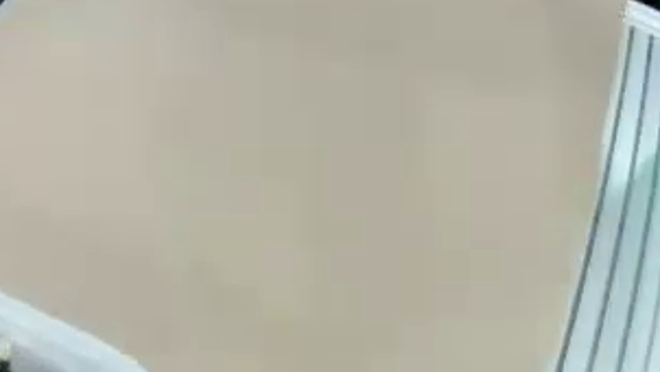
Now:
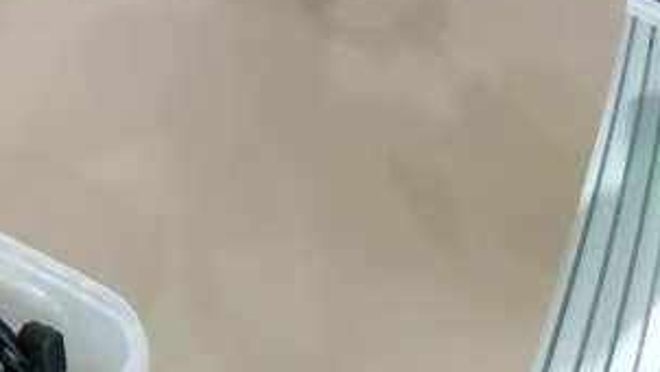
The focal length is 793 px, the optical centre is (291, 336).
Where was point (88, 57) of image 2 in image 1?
[88, 101]
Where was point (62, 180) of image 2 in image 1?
[68, 229]
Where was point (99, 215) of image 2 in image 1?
[106, 263]
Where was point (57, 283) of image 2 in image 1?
[69, 345]
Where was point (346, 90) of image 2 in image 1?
[346, 125]
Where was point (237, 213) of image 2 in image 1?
[242, 256]
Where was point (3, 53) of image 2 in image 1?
[3, 99]
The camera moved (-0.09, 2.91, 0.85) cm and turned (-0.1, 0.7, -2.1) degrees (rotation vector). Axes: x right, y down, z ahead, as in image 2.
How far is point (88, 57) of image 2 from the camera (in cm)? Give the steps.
Match in image 1: (88, 101)
Lens distortion: too large to triangulate
Estimated depth ≈ 65.7 cm
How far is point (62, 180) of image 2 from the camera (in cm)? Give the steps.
Match in image 1: (68, 229)
Lens distortion: too large to triangulate
Estimated depth ≈ 59.9 cm
